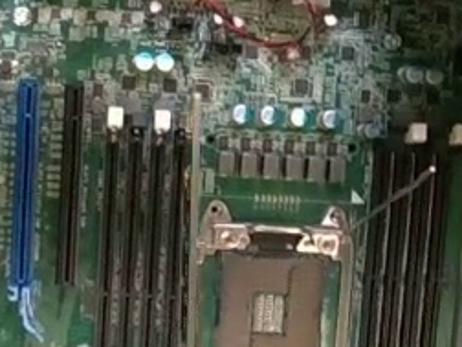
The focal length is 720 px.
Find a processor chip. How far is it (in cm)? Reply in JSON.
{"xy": [270, 294], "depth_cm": 34.1}
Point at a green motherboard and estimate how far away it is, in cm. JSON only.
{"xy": [63, 151], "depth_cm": 32.5}
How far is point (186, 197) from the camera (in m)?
0.33
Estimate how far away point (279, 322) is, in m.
0.34
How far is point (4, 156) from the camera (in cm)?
32.9
